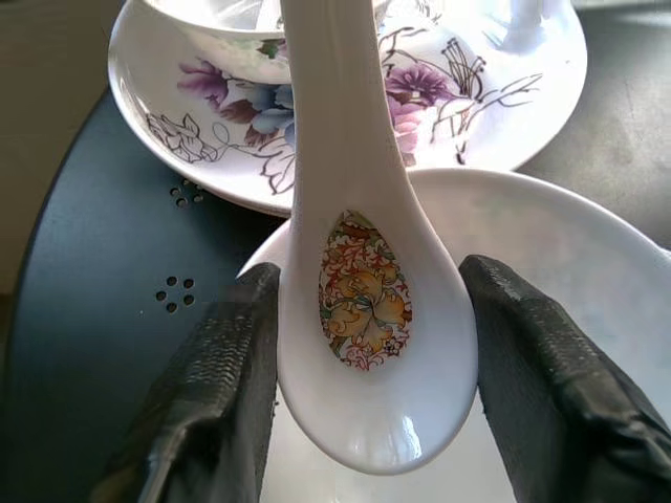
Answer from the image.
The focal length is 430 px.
what is distance of the white ceramic spoon at column 362, row 263 to the camera
Answer: 0.102 m
Can you tell me whether point column 541, row 228 or point column 255, row 101 is closer to the camera?
Answer: point column 541, row 228
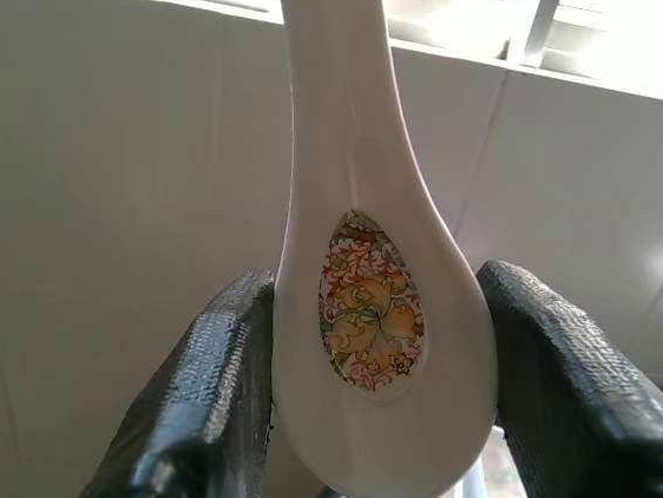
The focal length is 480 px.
what is distance of the spoon at column 367, row 316 to the camera
Answer: 0.091 m
Can you tell me whether point column 662, row 152 or point column 164, row 397 is closer to the camera?
Answer: point column 164, row 397
